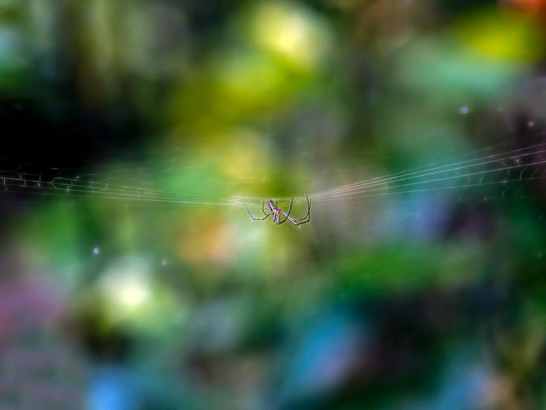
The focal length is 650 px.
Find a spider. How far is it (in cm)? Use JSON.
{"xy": [282, 212], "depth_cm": 22.5}
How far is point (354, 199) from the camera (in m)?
0.191
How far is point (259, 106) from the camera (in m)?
0.165
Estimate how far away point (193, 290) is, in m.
0.181
